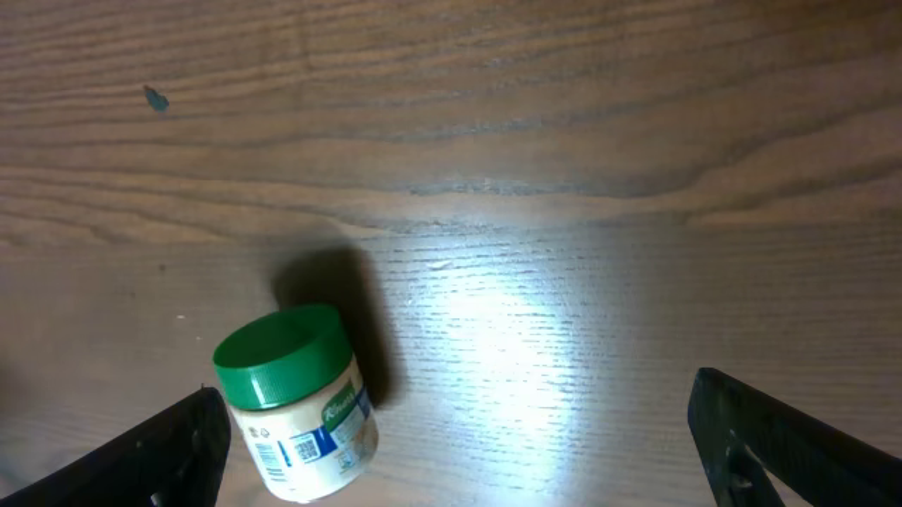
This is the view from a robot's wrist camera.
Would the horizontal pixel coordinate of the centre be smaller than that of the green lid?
no
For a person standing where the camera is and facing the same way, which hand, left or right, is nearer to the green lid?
left
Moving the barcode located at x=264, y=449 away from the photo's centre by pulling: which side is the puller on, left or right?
left
